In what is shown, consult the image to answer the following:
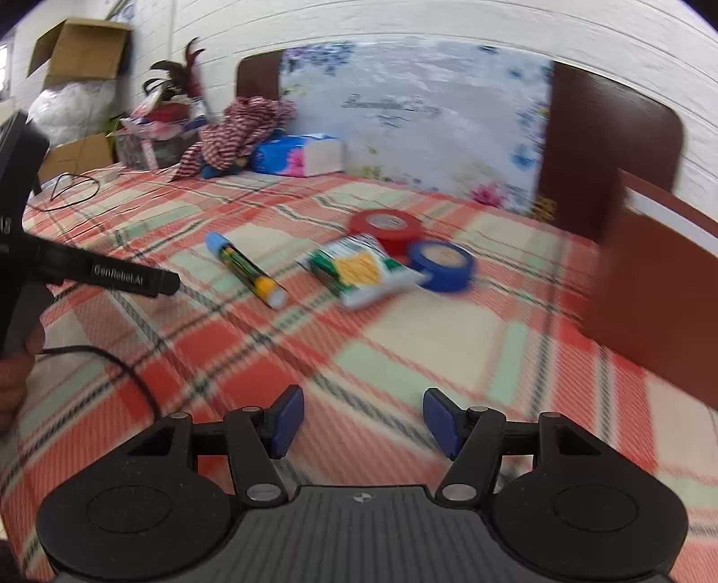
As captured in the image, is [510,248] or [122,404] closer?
[122,404]

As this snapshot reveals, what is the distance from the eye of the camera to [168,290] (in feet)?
0.672

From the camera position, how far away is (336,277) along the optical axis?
21.9 centimetres

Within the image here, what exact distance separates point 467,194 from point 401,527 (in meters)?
0.489

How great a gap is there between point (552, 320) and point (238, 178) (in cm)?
50.1

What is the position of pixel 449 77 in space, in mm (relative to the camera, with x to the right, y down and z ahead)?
(121, -342, 379)

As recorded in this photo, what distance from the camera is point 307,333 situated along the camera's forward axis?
20.1 cm

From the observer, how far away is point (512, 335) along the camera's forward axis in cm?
21.3

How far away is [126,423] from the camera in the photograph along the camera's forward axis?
133 millimetres

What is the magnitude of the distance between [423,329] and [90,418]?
21.0cm

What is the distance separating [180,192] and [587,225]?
609mm

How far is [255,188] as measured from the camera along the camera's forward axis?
1.448 feet

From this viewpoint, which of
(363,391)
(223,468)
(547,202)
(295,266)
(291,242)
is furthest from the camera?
(547,202)

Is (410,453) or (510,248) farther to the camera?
(510,248)

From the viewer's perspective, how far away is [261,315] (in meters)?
0.212

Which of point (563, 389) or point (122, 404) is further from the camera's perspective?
point (563, 389)

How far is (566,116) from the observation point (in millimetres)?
324

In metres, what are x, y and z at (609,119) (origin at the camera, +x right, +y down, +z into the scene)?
(0.320, -0.256, 0.291)

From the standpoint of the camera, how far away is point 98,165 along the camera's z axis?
0.814 meters

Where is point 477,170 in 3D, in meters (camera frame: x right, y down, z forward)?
(0.163, -0.210, 0.434)

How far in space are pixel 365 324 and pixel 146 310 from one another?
16.1cm

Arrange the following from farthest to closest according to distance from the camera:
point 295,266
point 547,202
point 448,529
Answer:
point 547,202, point 295,266, point 448,529

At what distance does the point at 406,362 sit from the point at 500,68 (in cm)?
42.7
